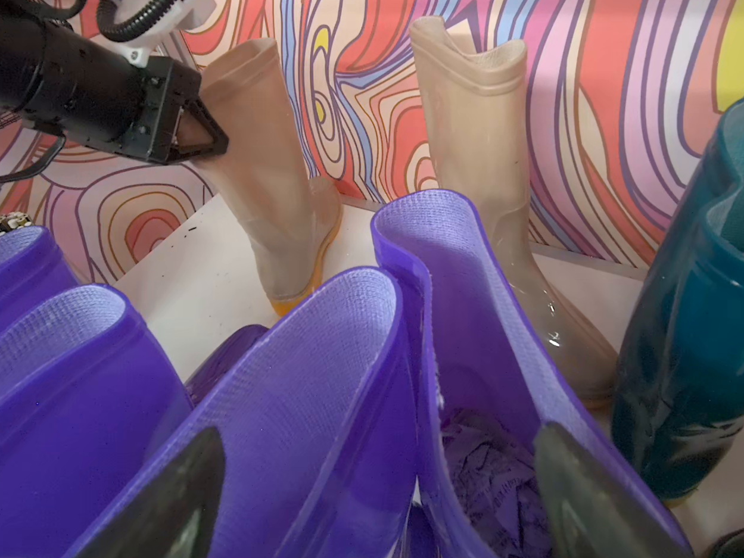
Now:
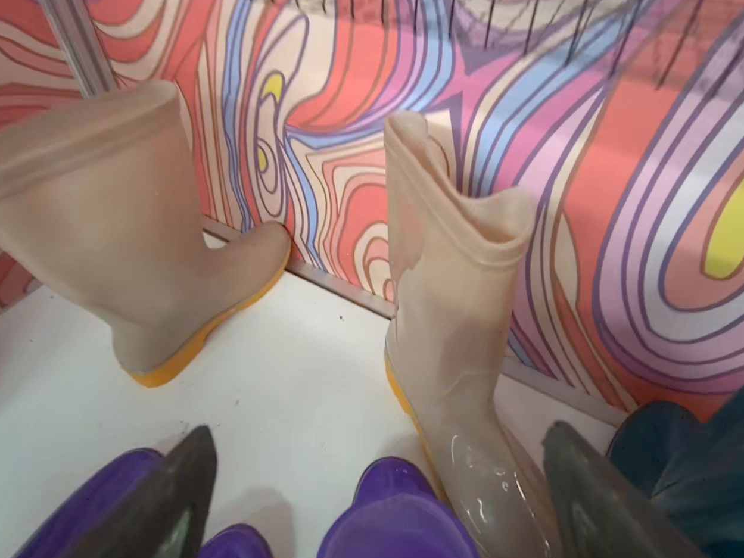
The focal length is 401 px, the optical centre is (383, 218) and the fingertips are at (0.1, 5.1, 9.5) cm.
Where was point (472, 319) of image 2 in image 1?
[493, 156]
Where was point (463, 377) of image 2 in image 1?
[499, 222]
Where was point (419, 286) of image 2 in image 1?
[450, 152]
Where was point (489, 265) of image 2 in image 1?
[492, 90]
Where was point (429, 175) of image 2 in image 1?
[443, 45]
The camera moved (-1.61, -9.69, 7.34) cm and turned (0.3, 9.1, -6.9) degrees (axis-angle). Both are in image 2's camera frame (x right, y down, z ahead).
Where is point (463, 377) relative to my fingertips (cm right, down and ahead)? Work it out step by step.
Same point in image 1: (499, 222)
Lens distortion: small, but non-square pixels can throw off triangulation
Estimated depth: about 30.4 cm
Right of the camera: about 6.1 cm
Down from the camera: about 11.3 cm
Offset = (right, down, depth) - fingertips = (6.1, 11.3, 30.4) - (0.1, 5.1, 9.5) = (6.0, 6.2, 20.9) cm
Would the fingertips close on that exact spot? no
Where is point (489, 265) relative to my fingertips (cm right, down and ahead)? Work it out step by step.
Same point in image 1: (492, 90)
Lens distortion: small, but non-square pixels can throw off triangulation
Estimated depth: about 21.5 cm
Right of the camera = (x - centre x) * depth / focal length = (489 - 383) * 21.5 / 401 = 5.7 cm
Down from the camera = (y - centre y) * depth / focal length = (265 - 218) * 21.5 / 401 = 2.5 cm
Offset = (right, down, depth) - fingertips = (5.7, 2.5, 21.5) - (0.1, 5.1, 9.5) = (5.6, -2.6, 12.0) cm
Would the fingertips close on that exact spot? no
